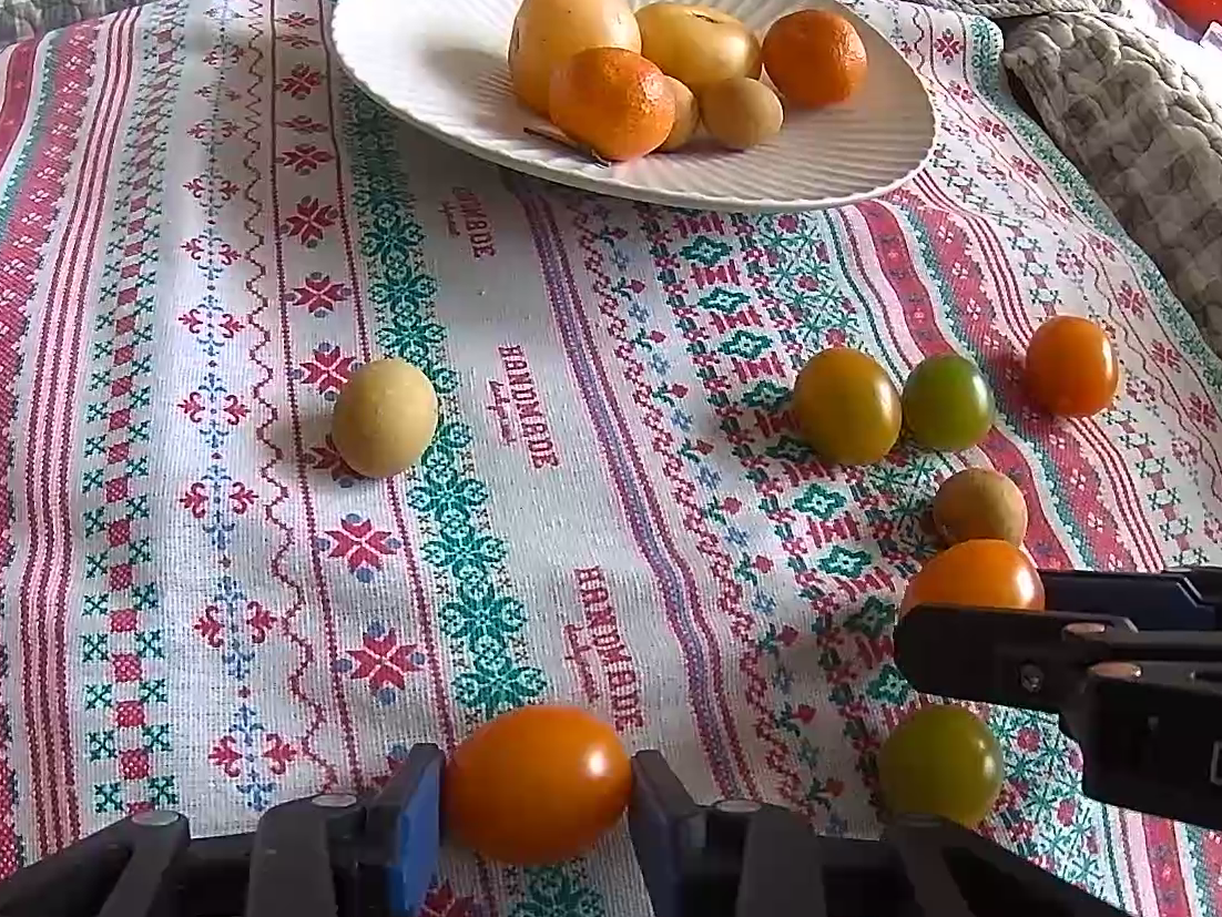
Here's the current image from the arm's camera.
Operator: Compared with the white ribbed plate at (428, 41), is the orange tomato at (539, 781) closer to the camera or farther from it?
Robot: closer
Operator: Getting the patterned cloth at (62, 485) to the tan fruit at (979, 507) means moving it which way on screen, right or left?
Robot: right
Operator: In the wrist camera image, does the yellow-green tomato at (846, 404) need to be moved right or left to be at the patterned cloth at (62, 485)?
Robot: left
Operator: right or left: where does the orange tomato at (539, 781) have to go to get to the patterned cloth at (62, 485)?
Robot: left
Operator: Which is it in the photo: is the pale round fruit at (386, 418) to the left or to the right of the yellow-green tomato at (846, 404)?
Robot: left
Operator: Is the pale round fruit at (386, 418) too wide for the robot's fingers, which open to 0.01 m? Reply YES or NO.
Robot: YES
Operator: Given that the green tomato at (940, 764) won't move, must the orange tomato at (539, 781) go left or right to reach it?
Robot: right
